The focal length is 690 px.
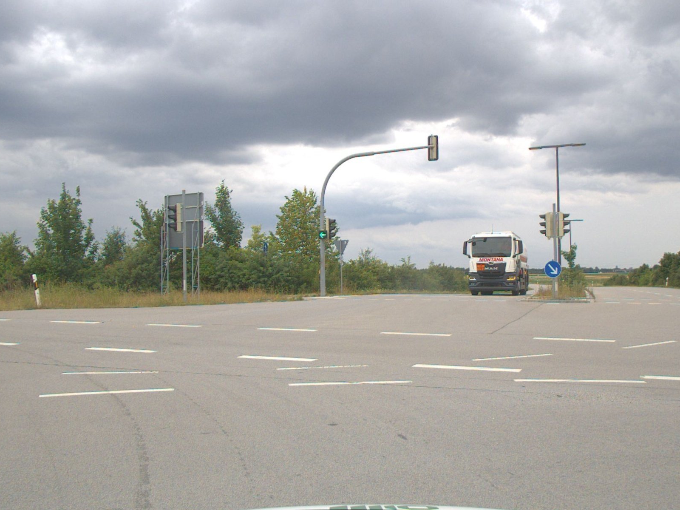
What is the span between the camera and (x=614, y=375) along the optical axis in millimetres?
8561

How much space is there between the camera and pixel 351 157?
3011 centimetres

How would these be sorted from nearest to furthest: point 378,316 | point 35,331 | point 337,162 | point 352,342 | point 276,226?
point 352,342
point 35,331
point 378,316
point 337,162
point 276,226

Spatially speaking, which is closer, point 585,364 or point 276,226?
point 585,364

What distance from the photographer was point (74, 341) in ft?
43.7

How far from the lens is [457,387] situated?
26.1 feet

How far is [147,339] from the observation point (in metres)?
13.2

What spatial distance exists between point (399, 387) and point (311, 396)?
1.08 meters

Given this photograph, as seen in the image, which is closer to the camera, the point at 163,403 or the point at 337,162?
the point at 163,403

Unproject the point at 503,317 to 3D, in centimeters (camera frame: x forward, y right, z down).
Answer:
(1725, 412, 150)

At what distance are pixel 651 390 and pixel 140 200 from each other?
3256 centimetres

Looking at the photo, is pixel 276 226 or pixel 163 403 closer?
pixel 163 403

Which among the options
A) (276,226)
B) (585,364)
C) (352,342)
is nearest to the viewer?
(585,364)

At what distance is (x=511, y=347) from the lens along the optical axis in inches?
449

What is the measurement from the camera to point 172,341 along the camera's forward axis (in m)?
12.9

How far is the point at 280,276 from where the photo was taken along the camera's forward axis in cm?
3356

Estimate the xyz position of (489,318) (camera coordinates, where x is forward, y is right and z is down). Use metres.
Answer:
(16.76, 3.66, 1.49)

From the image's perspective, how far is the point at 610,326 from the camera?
1451 centimetres

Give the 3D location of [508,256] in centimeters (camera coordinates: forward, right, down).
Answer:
(3385, 831, 7)

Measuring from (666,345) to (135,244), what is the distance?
27688mm

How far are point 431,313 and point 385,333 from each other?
500 centimetres

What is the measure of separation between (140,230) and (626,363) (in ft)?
101

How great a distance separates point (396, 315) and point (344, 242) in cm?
1655
